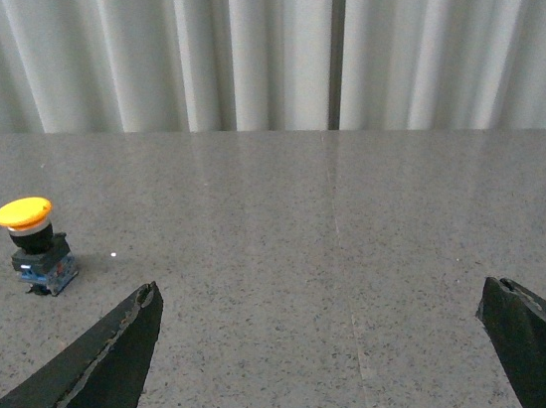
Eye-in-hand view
Query: Measure how far the spot at (167, 314) and the yellow button at pixel (33, 242) are from each other. In cm, please. Tell me briefly.
Result: Straight-line distance, the spot at (167, 314) to the yellow button at pixel (33, 242): 12.2 cm.
Query: I'd like the distance from the camera to the yellow button at pixel (33, 242). In cm, please. Tell me briefly.
Result: The camera is separated from the yellow button at pixel (33, 242) by 31.5 cm.
Query: Camera distance of the spot at (167, 314) in cm? Tell me briefly.
Result: The spot at (167, 314) lies at roughly 31.4 cm from the camera.
Query: Give the depth of the spot at (280, 309) relative to the camera. In cm, please. Tell me briefly.
Result: Along the camera's viewing axis, the spot at (280, 309) is 31.6 cm out.
Query: camera to the spot at (174, 373) longer than camera to the spot at (439, 223)? Write 1 for yes and 0 for no.
Result: 0
Query: Compute the depth of the spot at (221, 356) in camera coordinates. In cm, please. Tell me briefly.
Result: The spot at (221, 356) appears at a camera distance of 27.8 cm.
Query: How far away does the spot at (35, 310) sit from the point where this was shot in cm? Tell me briefly.
Result: The spot at (35, 310) is at a depth of 32.0 cm.
Query: Please report the distance between the lens and the spot at (10, 89). In cm, please. Tell me briefly.
Result: The estimated depth of the spot at (10, 89) from the camera is 70.6 cm.
